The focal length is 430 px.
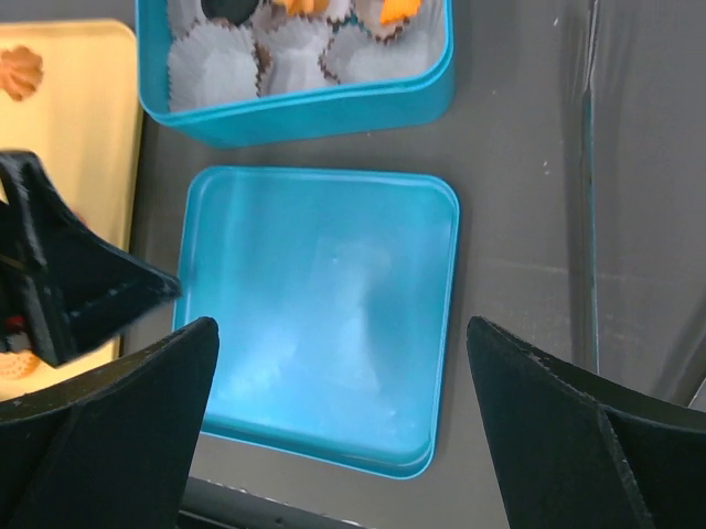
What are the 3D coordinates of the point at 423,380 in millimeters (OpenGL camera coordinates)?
(43, -70, -267)

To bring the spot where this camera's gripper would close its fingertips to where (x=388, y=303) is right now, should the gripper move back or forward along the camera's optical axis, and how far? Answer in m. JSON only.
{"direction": "forward", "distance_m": 0.124}

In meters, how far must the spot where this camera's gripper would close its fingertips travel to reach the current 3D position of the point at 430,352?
0.132

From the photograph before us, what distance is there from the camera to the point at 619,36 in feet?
0.796

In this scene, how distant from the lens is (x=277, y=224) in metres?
0.293

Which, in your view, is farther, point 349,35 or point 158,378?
point 349,35

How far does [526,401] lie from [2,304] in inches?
9.08

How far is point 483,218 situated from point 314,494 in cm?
20.9

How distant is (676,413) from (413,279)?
0.198 metres

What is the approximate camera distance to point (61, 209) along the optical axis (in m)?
0.196

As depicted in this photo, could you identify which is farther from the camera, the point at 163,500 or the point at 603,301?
the point at 603,301

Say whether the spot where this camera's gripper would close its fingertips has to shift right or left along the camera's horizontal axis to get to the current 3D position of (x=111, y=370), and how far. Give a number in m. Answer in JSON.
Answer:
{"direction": "left", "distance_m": 0.049}

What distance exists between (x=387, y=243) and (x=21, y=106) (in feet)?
1.073

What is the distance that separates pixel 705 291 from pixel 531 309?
89 millimetres

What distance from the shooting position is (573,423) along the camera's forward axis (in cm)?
8.0

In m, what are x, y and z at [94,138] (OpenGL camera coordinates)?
(-0.201, 0.101, -0.332)

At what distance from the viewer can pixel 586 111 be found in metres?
0.246

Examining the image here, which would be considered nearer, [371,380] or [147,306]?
[147,306]

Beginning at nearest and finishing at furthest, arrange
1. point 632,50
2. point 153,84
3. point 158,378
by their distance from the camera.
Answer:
point 158,378
point 632,50
point 153,84

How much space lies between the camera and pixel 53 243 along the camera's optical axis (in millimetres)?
196

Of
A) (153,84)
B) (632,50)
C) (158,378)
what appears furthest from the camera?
(153,84)

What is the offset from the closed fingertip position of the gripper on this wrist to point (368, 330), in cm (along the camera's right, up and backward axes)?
(1.4, -1.9, -12.7)

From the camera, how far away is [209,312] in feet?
1.003

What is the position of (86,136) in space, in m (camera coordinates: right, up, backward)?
(-0.208, 0.103, -0.334)

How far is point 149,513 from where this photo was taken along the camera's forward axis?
0.098 m

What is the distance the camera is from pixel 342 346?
0.281 meters

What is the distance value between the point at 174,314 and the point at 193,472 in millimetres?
115
